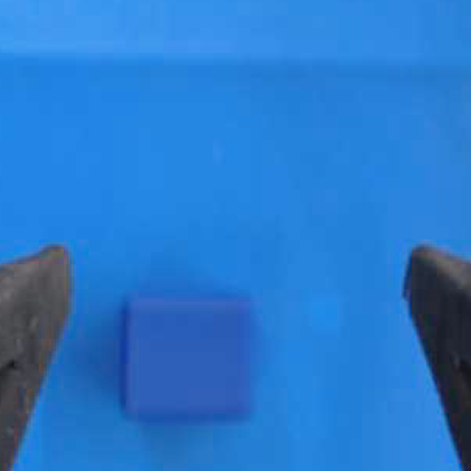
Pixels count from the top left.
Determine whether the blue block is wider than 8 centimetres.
no
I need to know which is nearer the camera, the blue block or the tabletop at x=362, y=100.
the blue block
